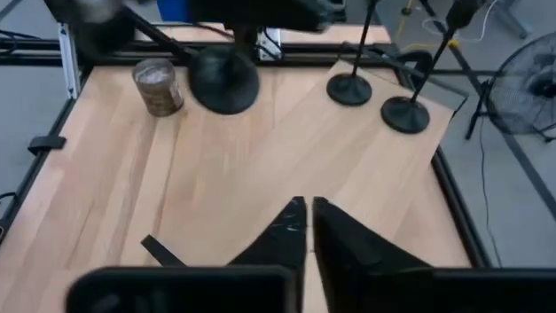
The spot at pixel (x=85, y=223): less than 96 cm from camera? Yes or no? yes
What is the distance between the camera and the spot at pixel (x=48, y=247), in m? 0.443 m
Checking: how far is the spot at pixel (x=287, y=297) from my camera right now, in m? 0.036 m
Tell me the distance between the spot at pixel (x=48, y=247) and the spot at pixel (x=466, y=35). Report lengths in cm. 294.8 cm
